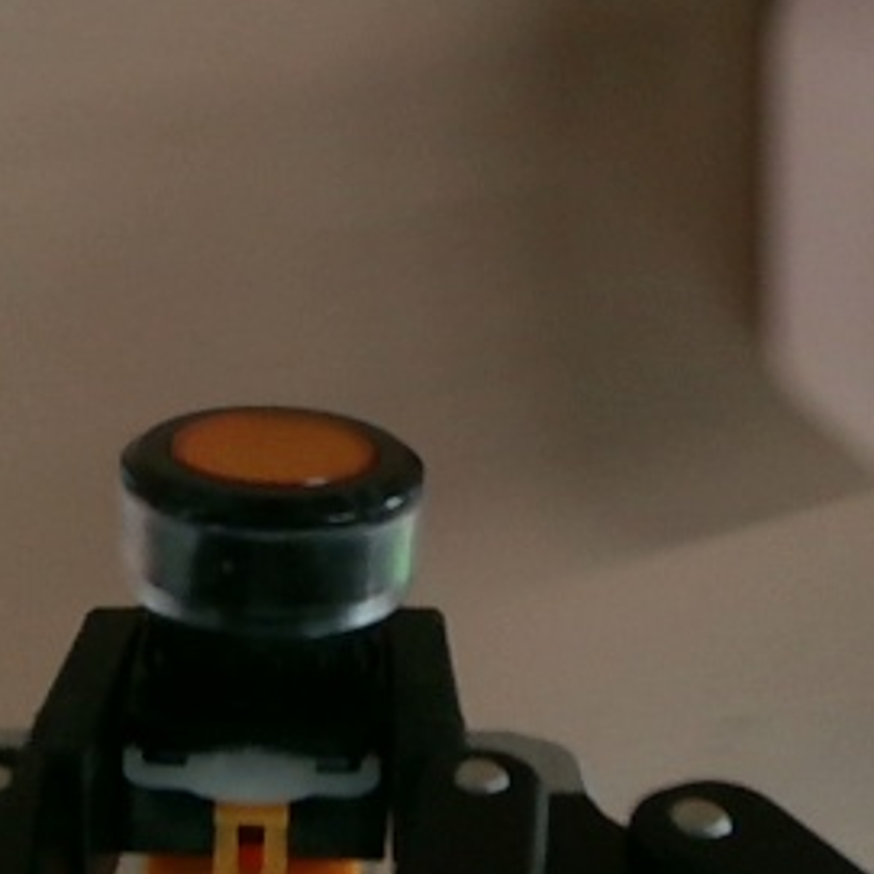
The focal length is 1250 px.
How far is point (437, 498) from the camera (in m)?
0.454
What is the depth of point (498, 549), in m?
0.470
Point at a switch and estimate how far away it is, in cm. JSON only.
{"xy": [272, 517], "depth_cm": 12.9}
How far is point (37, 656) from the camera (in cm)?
42.8
